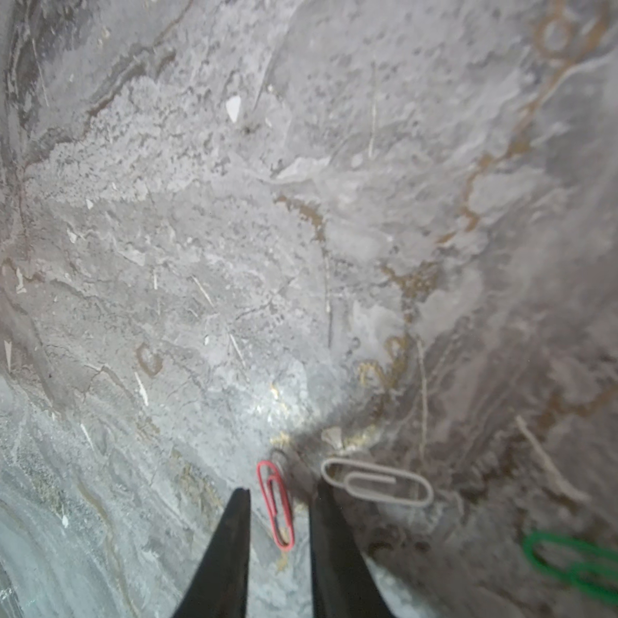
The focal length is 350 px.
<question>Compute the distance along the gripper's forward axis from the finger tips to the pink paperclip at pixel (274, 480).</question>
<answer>Close to 1.1 cm.</answer>
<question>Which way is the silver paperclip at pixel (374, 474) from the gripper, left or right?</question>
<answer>My answer: right.</answer>
